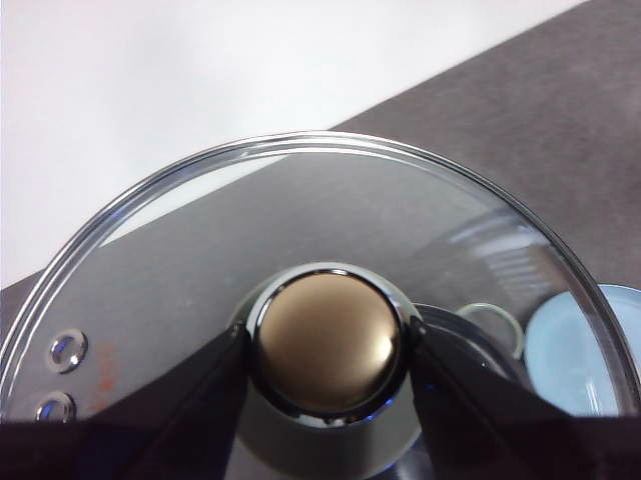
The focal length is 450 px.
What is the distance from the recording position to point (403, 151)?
188 millimetres

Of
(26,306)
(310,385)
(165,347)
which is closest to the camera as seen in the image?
(310,385)

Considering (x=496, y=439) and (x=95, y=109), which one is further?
(x=95, y=109)

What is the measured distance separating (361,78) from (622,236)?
0.466m

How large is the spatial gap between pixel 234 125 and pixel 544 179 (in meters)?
0.491

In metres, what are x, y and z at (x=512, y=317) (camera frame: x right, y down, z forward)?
(0.212, 0.089, 0.526)

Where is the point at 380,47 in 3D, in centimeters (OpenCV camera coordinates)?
(8.6, -32.0, 75.4)

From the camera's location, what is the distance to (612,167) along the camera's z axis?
2.284ft

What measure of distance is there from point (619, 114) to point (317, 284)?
828 mm

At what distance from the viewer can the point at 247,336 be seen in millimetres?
121

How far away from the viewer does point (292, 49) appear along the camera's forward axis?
0.684 metres

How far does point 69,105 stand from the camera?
1.935 feet

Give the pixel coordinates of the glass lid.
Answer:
[301, 200]

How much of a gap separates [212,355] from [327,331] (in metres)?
0.028

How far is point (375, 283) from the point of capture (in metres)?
0.120

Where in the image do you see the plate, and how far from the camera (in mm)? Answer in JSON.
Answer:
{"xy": [571, 350], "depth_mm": 541}

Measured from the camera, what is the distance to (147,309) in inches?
23.37

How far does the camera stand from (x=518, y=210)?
0.600 feet

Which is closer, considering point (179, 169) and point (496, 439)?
point (496, 439)
